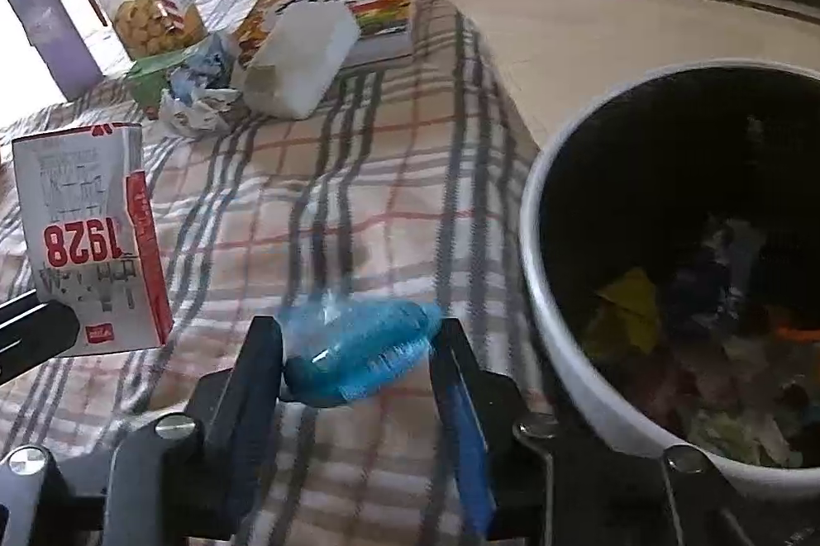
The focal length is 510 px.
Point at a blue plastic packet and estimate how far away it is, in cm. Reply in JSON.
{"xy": [342, 346], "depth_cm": 10.1}
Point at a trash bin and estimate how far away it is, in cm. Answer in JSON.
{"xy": [705, 149], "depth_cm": 20.8}
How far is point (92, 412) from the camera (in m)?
0.21
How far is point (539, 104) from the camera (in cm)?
109.6
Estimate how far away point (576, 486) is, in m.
0.06
